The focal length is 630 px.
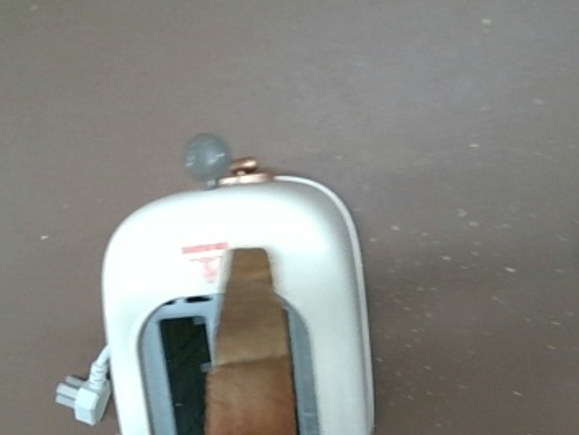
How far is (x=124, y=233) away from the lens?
31.4 centimetres

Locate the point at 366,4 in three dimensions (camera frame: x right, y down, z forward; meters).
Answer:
(0.053, -0.145, 0.450)

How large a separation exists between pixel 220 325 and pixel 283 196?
0.162m

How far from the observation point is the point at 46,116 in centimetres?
47.7

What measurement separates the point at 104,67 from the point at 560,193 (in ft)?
1.106

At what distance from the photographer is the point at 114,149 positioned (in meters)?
0.474

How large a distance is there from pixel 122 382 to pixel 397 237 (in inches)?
8.96

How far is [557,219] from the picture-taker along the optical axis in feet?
1.465

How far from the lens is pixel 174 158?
1.542 feet

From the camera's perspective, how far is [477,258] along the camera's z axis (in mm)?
454

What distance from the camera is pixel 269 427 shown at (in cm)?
12.4

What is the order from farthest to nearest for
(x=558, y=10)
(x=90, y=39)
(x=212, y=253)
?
(x=90, y=39)
(x=558, y=10)
(x=212, y=253)

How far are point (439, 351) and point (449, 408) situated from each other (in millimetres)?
46

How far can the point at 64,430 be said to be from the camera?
19.45 inches

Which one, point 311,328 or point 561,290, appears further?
point 561,290

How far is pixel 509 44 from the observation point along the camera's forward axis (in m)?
0.443

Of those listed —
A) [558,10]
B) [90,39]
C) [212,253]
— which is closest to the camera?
[212,253]

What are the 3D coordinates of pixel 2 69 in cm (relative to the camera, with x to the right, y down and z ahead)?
(-21.2, -10.8, 47.8)

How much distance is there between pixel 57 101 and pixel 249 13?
155mm

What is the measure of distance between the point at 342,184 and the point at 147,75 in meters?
0.161

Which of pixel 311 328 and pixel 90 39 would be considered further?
pixel 90 39

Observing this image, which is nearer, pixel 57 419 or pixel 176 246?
pixel 176 246

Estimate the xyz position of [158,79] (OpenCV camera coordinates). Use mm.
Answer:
(-94, -98, 467)
